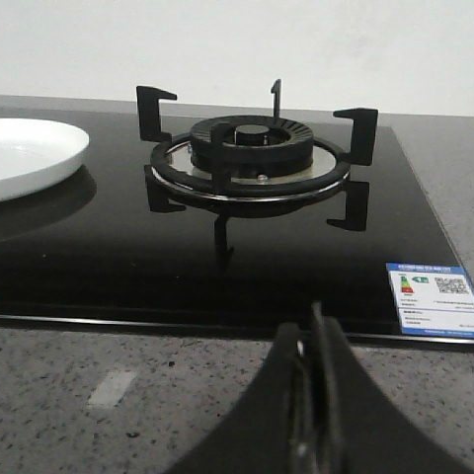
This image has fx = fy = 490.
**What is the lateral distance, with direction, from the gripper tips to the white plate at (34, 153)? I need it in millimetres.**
Left 245 millimetres.

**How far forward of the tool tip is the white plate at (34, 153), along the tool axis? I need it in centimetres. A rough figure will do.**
~34 centimetres.

